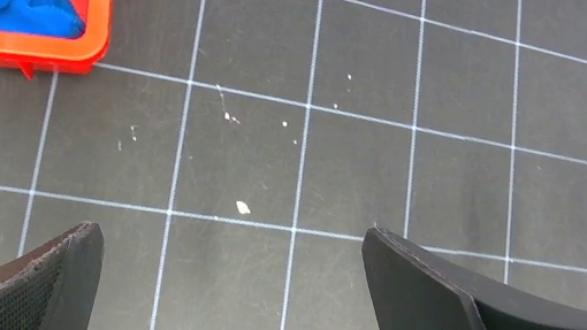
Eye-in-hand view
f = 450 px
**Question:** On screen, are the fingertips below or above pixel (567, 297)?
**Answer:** The fingertips appear above pixel (567, 297) in the image.

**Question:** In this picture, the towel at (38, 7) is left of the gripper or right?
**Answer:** Left, as far as I can tell.

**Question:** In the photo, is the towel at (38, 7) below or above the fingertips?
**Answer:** The towel at (38, 7) appears above the fingertips in the photo.

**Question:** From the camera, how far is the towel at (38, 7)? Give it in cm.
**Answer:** Looks like 30.4cm.

